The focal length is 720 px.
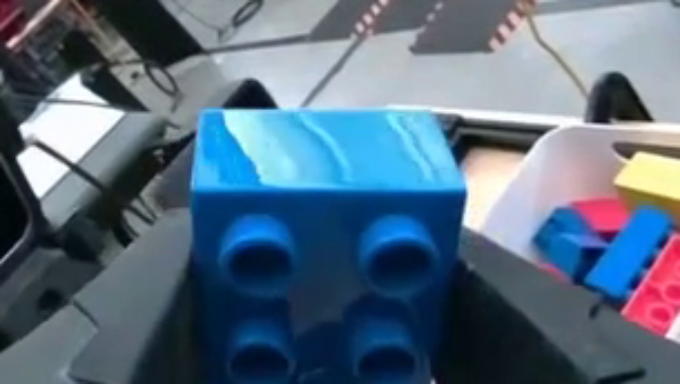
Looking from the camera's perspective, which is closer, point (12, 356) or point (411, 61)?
point (12, 356)

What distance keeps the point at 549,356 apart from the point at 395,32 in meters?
3.342

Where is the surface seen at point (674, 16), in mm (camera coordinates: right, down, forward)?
(961, -514, 2194)

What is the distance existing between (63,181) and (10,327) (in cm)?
91.9

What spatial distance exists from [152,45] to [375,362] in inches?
159.75

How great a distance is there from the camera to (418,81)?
2.860 metres

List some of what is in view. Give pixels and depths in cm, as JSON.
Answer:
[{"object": "blue block", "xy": [326, 251], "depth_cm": 9.0}]

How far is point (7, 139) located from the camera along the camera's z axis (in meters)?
0.170

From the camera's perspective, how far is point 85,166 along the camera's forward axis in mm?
1027

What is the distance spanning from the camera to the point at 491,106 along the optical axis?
2.446 meters

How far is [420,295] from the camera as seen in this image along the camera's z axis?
9.5 cm

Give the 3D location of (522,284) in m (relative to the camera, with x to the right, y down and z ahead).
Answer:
(0.020, 0.010, 0.085)

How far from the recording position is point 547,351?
2.97 inches

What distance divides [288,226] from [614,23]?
247.9 centimetres

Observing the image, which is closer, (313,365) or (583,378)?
(583,378)

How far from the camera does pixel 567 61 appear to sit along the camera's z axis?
236.1 cm

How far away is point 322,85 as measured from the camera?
11.188 ft

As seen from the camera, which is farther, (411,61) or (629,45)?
(411,61)
